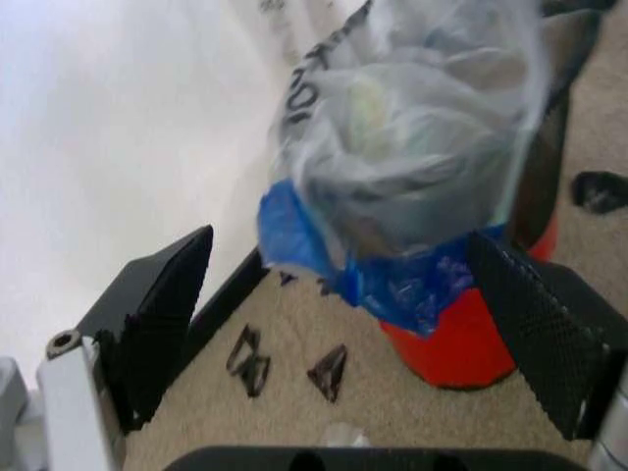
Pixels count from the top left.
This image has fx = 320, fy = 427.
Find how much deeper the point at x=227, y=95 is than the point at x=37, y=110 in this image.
4.0 inches
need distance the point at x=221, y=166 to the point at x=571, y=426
19.5 inches
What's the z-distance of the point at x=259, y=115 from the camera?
20.2 inches
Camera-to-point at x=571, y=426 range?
3.0 inches
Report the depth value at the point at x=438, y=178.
7.1 inches
